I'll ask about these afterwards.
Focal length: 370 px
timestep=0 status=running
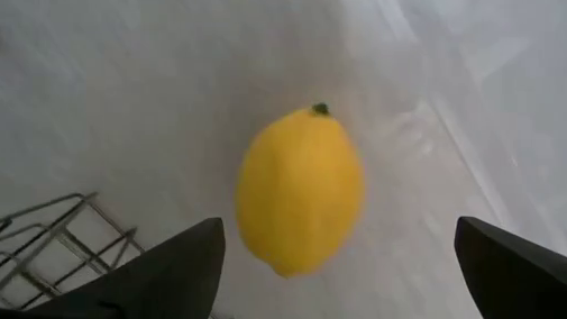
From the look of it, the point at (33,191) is 0.18m from the camera.
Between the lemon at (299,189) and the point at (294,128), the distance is 0.02m.
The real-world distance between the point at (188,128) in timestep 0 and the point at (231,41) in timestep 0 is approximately 0.04m.
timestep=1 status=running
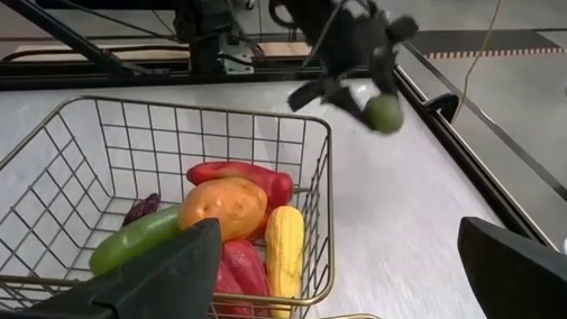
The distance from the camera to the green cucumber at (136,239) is 0.35m.
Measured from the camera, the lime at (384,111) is 0.43m away.
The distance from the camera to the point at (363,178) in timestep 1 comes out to 0.51m.
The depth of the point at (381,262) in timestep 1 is 0.40m.
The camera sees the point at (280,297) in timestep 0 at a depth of 0.20m.
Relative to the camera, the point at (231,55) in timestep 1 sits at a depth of 0.72m.
